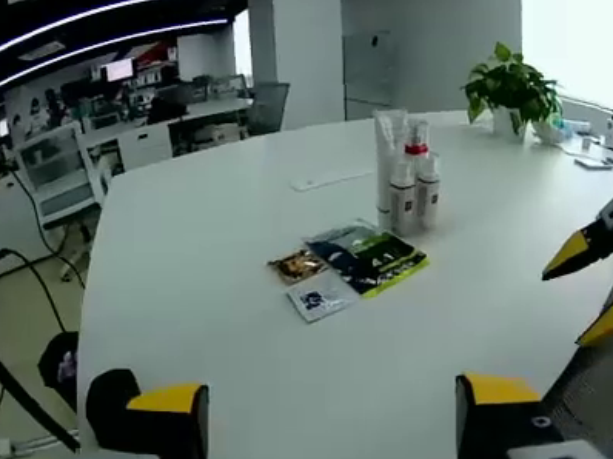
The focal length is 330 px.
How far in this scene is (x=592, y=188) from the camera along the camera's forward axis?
60.9 centimetres

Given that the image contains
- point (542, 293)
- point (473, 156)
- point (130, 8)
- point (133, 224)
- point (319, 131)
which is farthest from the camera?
point (130, 8)

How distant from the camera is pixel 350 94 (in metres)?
3.69

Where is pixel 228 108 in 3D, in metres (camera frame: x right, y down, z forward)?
(-0.648, -0.984, 2.485)

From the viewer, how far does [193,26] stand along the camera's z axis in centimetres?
503.5

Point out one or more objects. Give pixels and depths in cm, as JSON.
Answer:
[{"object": "large white table", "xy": [298, 371], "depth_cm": 29.2}, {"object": "potted plant", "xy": [510, 91], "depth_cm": 92.2}]

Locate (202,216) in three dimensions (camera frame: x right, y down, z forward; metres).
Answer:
(-0.207, -0.026, 0.624)

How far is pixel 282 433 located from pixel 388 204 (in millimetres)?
350

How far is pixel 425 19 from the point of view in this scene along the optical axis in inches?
100.09

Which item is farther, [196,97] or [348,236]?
[196,97]

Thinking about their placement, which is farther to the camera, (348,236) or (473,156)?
(473,156)

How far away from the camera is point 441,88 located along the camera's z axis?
8.882 feet

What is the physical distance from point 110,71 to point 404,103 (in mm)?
4332

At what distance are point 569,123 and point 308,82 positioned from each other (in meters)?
2.30

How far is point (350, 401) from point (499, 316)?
200 mm

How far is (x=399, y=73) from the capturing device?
306.9 cm

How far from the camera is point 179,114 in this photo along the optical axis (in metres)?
2.32

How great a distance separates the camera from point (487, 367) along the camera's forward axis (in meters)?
0.26
